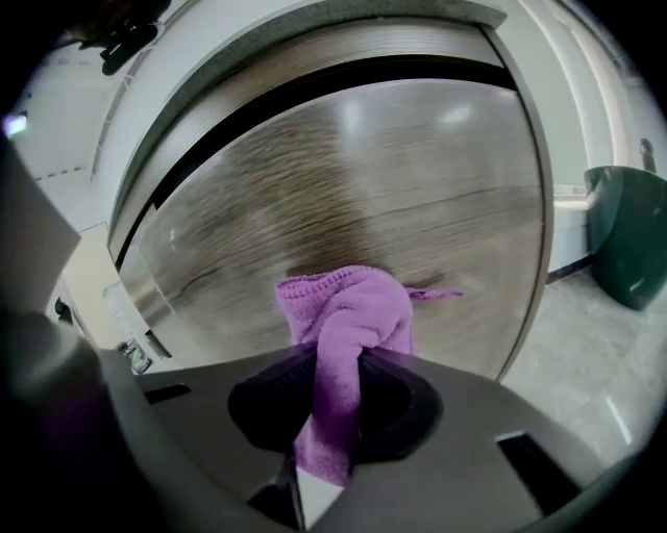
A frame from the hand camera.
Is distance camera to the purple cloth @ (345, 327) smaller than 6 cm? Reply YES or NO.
NO

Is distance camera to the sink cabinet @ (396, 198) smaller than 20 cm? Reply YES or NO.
YES

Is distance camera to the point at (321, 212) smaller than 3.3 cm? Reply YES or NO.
NO

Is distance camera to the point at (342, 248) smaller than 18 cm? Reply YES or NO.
YES

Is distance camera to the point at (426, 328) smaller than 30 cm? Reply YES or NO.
YES

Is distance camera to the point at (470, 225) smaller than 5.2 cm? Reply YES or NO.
NO

